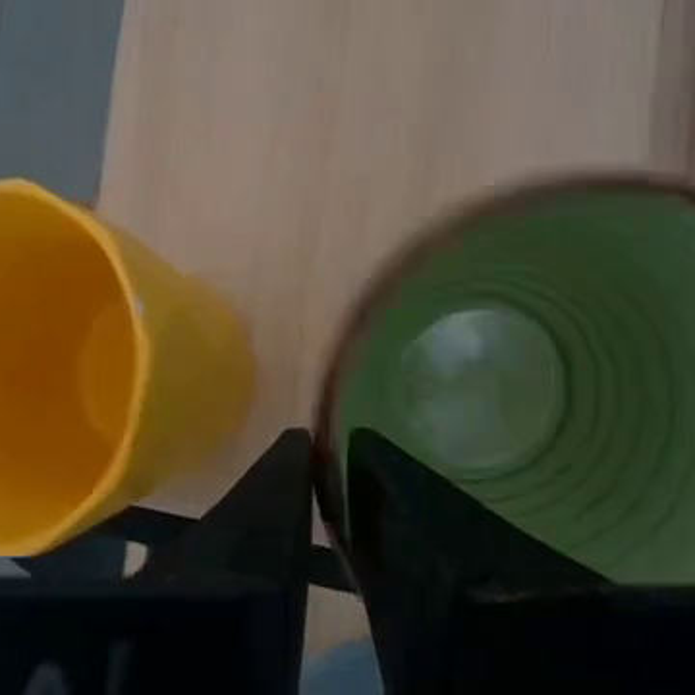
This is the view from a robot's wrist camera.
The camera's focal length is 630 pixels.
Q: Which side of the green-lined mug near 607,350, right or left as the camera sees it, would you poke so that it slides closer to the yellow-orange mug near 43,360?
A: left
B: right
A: B
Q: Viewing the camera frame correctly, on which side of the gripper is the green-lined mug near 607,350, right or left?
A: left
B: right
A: B
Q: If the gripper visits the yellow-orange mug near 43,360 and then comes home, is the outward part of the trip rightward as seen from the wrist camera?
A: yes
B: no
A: B
